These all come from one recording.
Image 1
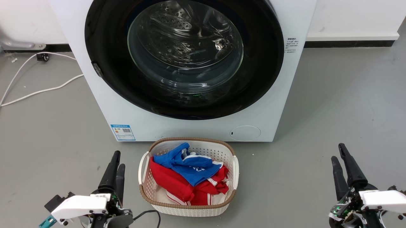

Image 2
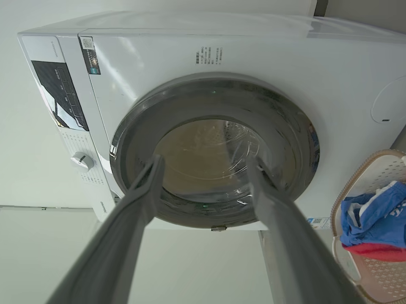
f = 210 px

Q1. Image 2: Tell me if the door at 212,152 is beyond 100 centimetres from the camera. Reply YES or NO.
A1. NO

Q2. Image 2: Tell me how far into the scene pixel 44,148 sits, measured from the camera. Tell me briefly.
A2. I'd say 124.6 centimetres.

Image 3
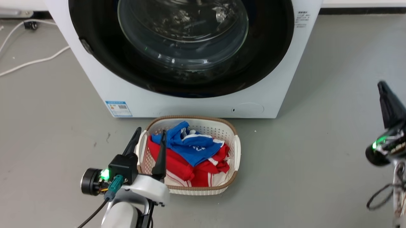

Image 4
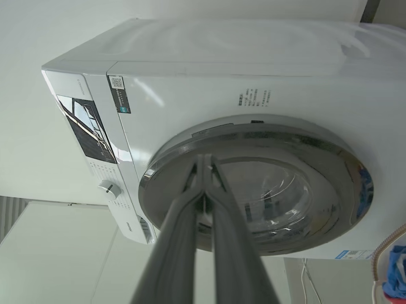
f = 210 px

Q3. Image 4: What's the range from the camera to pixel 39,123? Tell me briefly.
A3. Roughly 113.8 centimetres.

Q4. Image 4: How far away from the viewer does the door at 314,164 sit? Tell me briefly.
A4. Approximately 35.2 centimetres.

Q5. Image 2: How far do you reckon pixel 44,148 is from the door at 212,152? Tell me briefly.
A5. Best guess: 120.2 centimetres.

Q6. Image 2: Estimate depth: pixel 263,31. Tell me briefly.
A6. Close to 37.4 centimetres.

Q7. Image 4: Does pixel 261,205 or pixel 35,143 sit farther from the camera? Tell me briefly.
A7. I'd go with pixel 35,143.

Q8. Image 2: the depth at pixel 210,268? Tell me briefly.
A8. Maybe 128.9 centimetres.

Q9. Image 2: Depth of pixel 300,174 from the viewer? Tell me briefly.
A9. 50.1 centimetres, roughly.

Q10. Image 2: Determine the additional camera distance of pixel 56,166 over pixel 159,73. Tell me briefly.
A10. Pixel 56,166 is 95.3 centimetres farther back.

